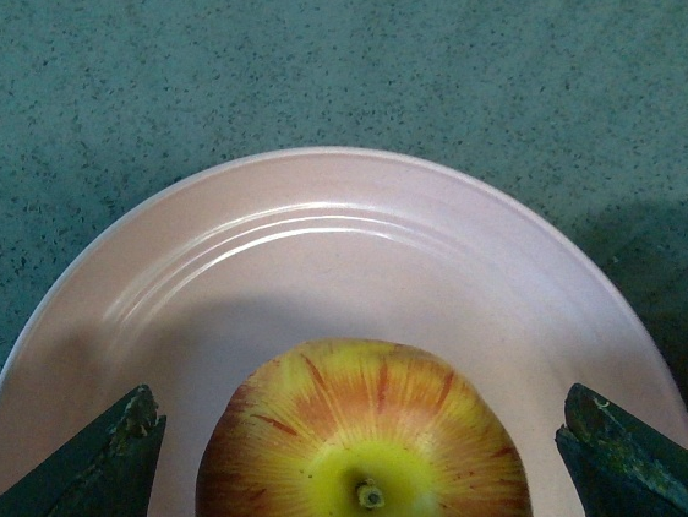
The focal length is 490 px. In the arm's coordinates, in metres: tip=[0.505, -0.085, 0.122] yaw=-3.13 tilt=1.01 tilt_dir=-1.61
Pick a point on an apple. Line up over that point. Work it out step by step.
Apple: pixel (355, 458)
Spot straight below the gripper: (350, 391)
Error right in the picture ≈ 0.000 m
Error up in the picture ≈ -0.014 m
Picture right, in the arm's axes = (cos(yaw), sin(yaw)) = (cos(-3.13), sin(-3.13)) = (-1.000, -0.012)
Picture up, in the arm's axes = (-sin(yaw), cos(yaw)) = (0.012, -1.000)
Move = error right * picture right + error up * picture up = 0.000 * (-1.000, -0.012) + (-0.014) * (0.012, -1.000) = (0.000, 0.014) m
Goal = tip + move = (0.505, -0.085) + (0.000, 0.014) = (0.505, -0.071) m
Length of the move = sqrt(0.000^2 + 0.014^2) = 0.014 m
Lined up before the move (within 0.02 m)? 0.014 < 0.02, so yes
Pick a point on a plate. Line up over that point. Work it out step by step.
Plate: pixel (268, 251)
Spot straight below the gripper: (350, 391)
Error right in the picture ≈ -0.018 m
Error up in the picture ≈ 0.064 m
Picture right, in the arm's axes = (cos(yaw), sin(yaw)) = (cos(-3.13), sin(-3.13)) = (-1.000, -0.012)
Picture up, in the arm's axes = (-sin(yaw), cos(yaw)) = (0.012, -1.000)
Move = error right * picture right + error up * picture up = -0.018 * (-1.000, -0.012) + 0.064 * (0.012, -1.000) = (0.019, -0.064) m
Goal = tip + move = (0.505, -0.085) + (0.019, -0.064) = (0.524, -0.149) m
Length of the move = sqrt(0.019^2 + (-0.064)^2) = 0.067 m
Lined up before the move (within 0.02 m)? 0.067 >= 0.02, so no
